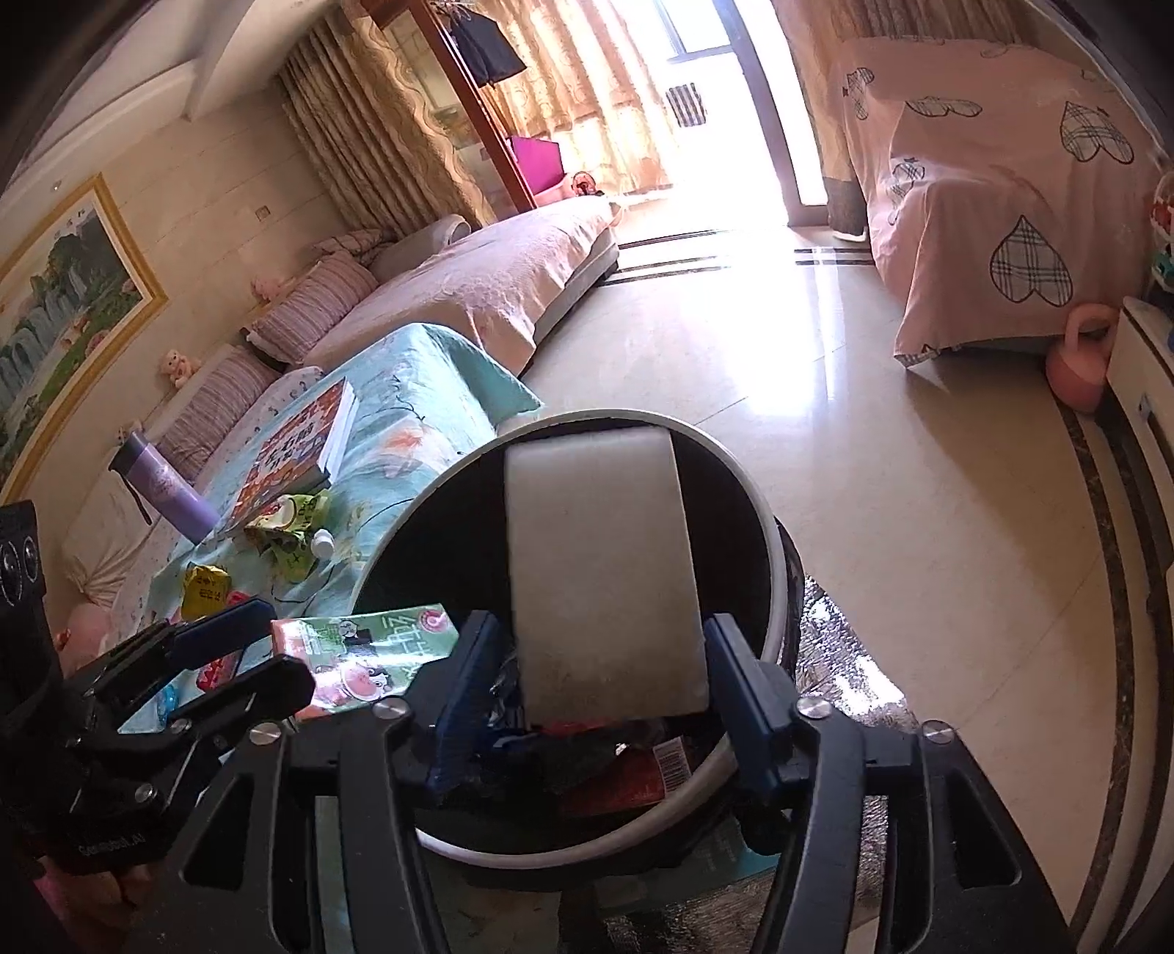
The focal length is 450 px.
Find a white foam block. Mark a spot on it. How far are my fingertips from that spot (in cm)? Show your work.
Where the fingertips would meet: at (600, 628), depth ≈ 12.9 cm
White foam block: at (601, 561), depth ≈ 11.5 cm
Forward = object depth - fingertip depth = 11.5 - 12.9 = -1.4 cm
Right of the fingertips ≈ 0.0 cm
Down from the fingertips ≈ -2.2 cm
Total distance = sqrt(forward^2 + right^2 + down^2) = sqrt((-1.4)^2 + 0.0^2 + (-2.2)^2) = 2.6 cm
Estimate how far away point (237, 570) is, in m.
0.355
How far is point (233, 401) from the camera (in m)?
1.600
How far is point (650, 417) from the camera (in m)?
0.202
